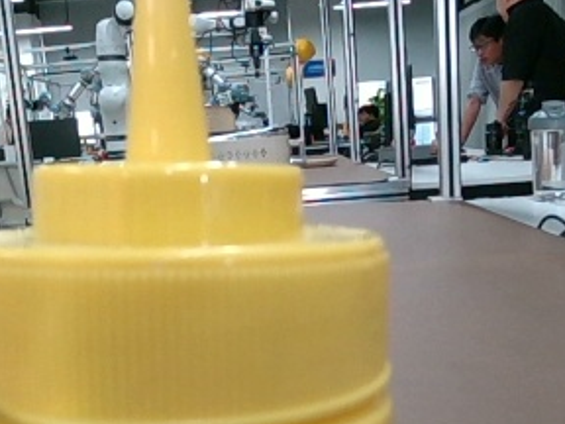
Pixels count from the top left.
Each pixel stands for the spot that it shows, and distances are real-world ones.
A straight line from the point at column 473, row 248 to the point at column 361, row 346 would be 97.5 centimeters long.
Seen from the camera, the point at column 285, row 379 lies at a depth of 8.5 centimeters.
Depth-wise, of the point at column 167, row 59 and the point at column 473, row 248, the nearer is the point at column 167, row 59.
